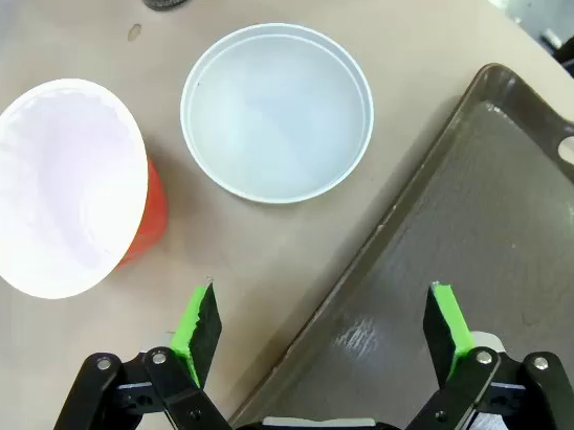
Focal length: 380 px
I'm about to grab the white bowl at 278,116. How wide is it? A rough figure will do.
That'd be about 11 centimetres.
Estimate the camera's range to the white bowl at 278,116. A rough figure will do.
Roughly 26 centimetres.
